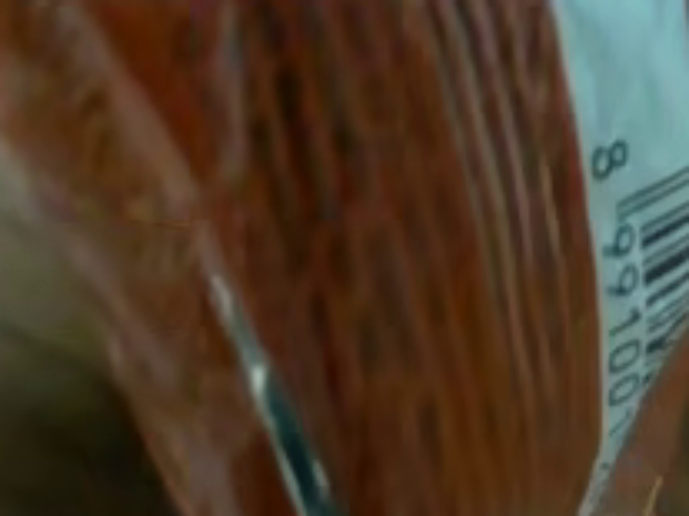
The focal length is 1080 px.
Less than 20 cm between the lens and the spot at pixel (434, 461)? True or false?
true

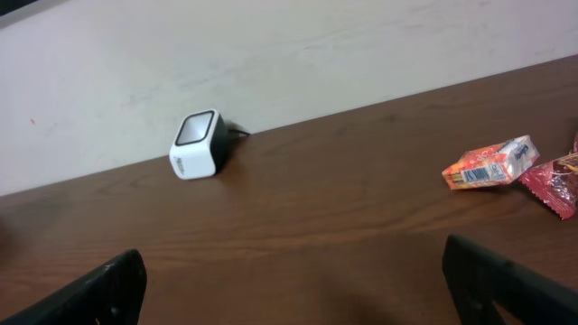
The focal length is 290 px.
Less than 40 cm between the lens and the spot at pixel (53, 227)? True or false?
false

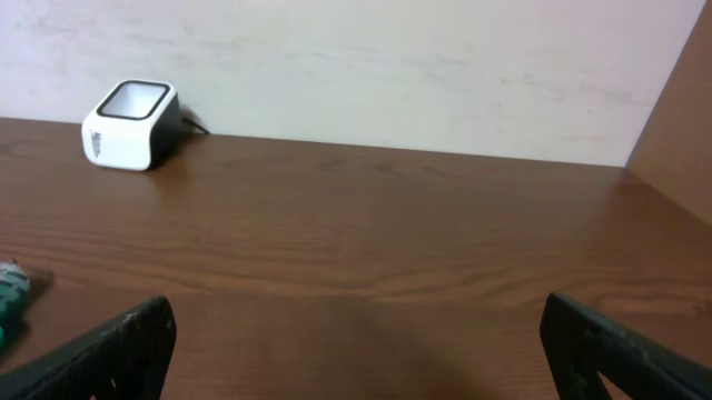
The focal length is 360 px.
Less than 30 cm between the lens and the spot at pixel (483, 271)? True or false?
false

